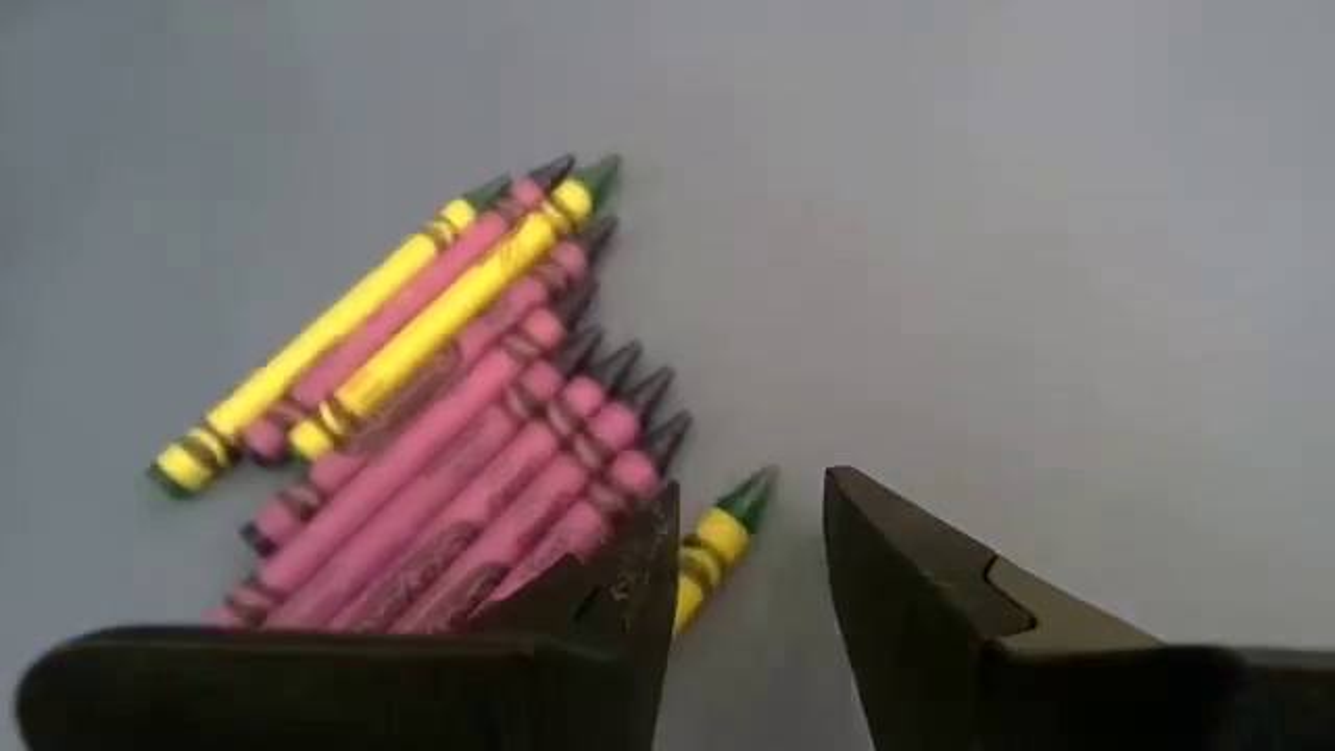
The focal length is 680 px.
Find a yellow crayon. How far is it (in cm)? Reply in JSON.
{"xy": [391, 366], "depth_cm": 12.9}
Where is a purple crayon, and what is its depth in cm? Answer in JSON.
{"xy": [610, 434], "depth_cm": 11.8}
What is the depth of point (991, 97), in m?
0.161
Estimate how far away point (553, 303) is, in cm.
13.7
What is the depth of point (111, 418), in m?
0.138
